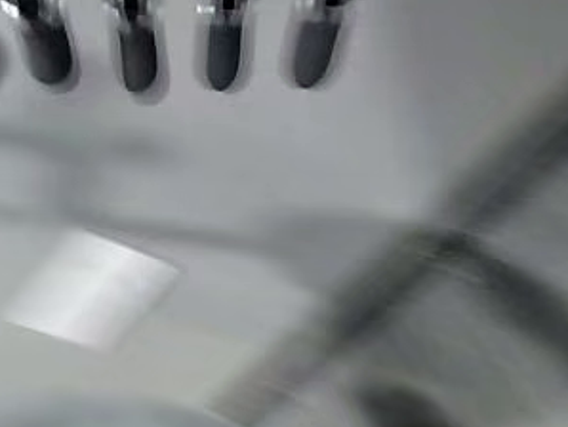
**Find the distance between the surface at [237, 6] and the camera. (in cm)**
17.1

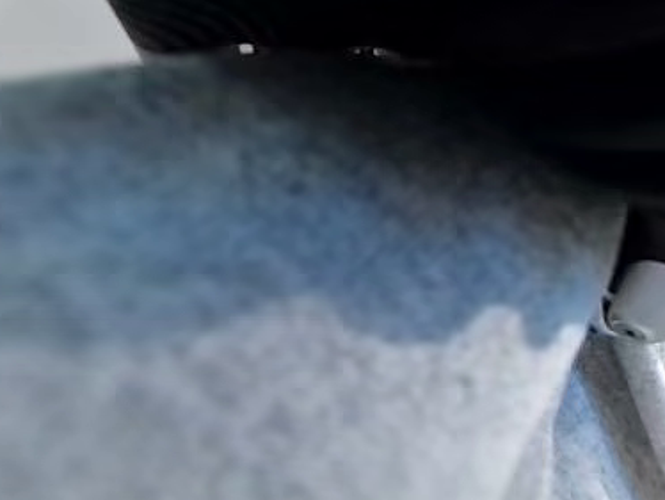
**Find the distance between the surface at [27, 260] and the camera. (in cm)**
8.2

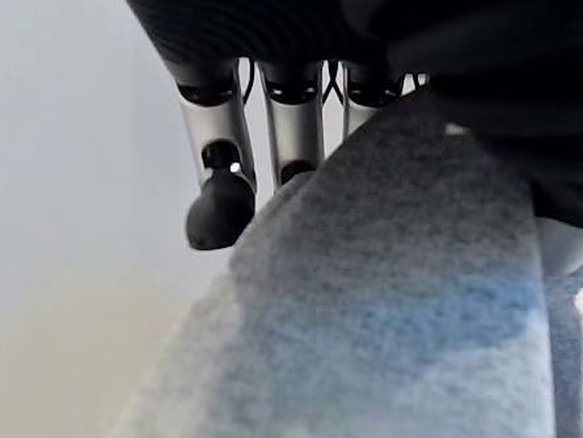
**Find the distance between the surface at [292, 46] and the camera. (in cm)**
8.4

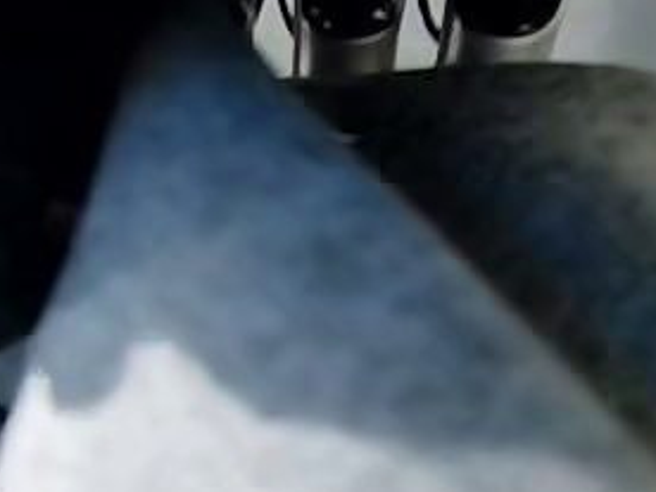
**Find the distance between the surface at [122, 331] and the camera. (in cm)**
6.2

